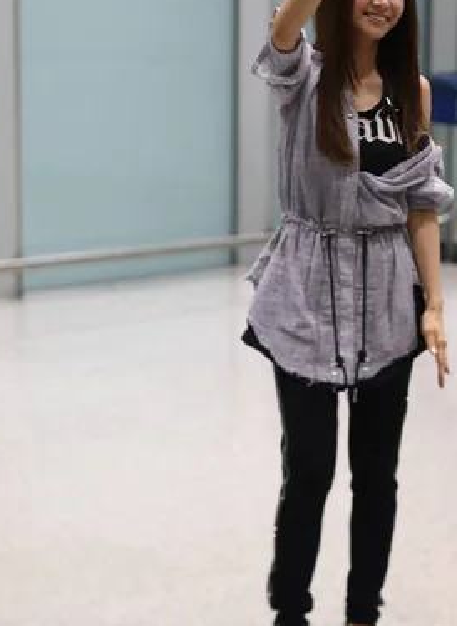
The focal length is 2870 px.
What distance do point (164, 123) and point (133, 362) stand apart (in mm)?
3489

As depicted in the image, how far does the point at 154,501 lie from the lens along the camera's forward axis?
8499 millimetres

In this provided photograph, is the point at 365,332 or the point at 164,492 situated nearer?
the point at 365,332

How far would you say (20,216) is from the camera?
1378 cm

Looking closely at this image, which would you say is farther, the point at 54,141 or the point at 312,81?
the point at 54,141

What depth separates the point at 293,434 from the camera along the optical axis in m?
5.87

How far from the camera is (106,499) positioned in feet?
27.9

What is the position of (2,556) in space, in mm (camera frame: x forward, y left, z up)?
(7656, 602, -649)

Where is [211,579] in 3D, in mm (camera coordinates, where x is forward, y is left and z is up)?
(7360, 43, -684)

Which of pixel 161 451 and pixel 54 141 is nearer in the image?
pixel 161 451

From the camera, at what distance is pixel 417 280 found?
604 cm

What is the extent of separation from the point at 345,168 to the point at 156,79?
29.2 ft

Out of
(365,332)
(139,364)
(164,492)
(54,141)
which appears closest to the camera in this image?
(365,332)

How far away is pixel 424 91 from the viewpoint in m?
6.10

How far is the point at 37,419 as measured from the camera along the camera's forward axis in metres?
10.0

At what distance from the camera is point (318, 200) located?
590cm

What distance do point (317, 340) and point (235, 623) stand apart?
48.4 inches

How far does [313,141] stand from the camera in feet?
19.3

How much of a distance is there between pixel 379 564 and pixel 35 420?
402 cm

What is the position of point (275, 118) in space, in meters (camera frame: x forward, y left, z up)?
(15.50, -0.25, 1.06)

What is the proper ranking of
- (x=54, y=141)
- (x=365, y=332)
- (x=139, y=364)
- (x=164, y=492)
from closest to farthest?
1. (x=365, y=332)
2. (x=164, y=492)
3. (x=139, y=364)
4. (x=54, y=141)

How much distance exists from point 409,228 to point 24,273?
8076mm

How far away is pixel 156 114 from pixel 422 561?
738 cm
